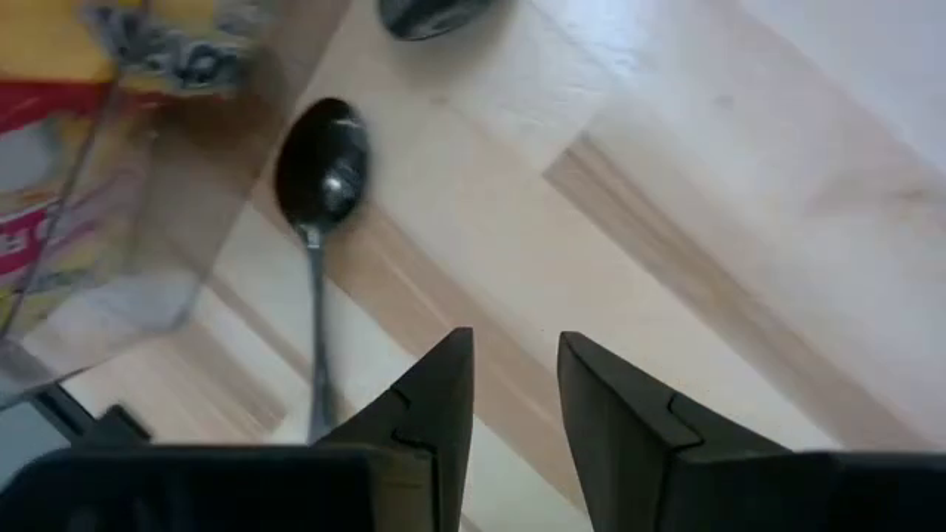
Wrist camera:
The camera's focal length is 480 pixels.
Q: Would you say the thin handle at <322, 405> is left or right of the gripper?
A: Left, judging by the image.
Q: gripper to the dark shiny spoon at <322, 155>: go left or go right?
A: left
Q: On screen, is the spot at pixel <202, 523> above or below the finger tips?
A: In the image, the spot at pixel <202, 523> is below the finger tips.
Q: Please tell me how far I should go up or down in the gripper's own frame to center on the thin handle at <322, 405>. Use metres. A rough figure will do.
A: The TCP, moving up or down in the end effector's frame to center on the thin handle at <322, 405>, needs to go 0.07 metres down.
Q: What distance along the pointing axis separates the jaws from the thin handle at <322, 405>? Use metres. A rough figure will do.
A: The thin handle at <322, 405>: 0.08 metres.
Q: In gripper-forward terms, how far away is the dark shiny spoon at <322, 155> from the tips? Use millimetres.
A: Approx. 94 millimetres.
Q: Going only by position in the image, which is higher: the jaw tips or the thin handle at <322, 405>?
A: The jaw tips are higher in the image.
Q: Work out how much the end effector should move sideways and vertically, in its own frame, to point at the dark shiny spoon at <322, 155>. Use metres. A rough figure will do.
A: It's 0.07 metres to the left and 0.03 metres up in the gripper's frame.
